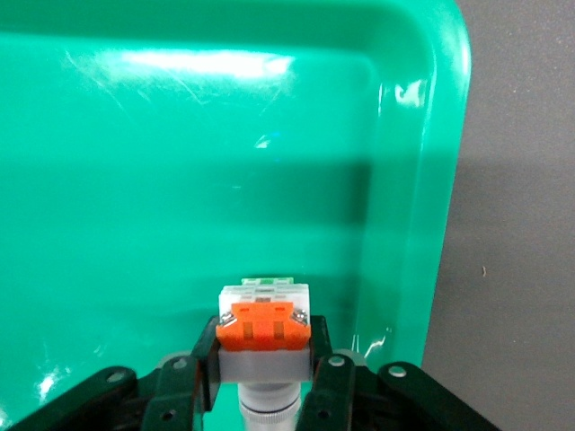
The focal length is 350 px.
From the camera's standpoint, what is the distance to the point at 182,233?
163 mm

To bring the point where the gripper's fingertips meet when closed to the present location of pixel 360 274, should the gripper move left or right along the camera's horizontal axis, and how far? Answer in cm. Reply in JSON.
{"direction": "right", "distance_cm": 4.4}

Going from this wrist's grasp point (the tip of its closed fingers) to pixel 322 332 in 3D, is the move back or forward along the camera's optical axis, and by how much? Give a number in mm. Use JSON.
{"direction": "back", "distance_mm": 22}

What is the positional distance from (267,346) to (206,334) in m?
0.03

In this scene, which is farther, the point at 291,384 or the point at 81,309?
the point at 81,309

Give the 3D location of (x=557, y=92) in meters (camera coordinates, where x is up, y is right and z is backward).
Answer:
(0.054, 0.113, -0.146)

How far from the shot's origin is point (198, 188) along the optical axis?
15.7cm

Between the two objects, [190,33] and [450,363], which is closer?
[190,33]

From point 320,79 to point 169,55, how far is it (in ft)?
0.20

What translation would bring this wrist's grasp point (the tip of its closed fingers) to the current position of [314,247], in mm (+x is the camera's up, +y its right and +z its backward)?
(49, 22, 0)

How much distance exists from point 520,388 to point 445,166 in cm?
14.8

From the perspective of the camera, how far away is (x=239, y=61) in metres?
0.14

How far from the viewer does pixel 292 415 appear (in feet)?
0.49

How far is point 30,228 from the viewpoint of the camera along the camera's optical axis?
162 mm

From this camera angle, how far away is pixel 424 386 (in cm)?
10.2

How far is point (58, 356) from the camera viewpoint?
182 mm

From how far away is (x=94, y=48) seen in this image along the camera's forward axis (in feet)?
0.46

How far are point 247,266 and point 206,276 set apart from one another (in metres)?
0.02

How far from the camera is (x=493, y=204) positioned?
6.32 inches

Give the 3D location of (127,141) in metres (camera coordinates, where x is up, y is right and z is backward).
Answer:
(0.034, -0.071, -0.151)

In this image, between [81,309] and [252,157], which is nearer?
[252,157]

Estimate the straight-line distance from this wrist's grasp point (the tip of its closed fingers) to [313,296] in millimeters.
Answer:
33

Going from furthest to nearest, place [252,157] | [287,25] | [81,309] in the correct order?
[81,309] → [252,157] → [287,25]

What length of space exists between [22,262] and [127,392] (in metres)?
0.10

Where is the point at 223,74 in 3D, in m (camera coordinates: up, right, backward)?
(0.060, -0.028, -0.143)

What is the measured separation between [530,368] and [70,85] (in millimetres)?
264

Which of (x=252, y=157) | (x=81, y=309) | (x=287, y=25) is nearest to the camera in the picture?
(x=287, y=25)
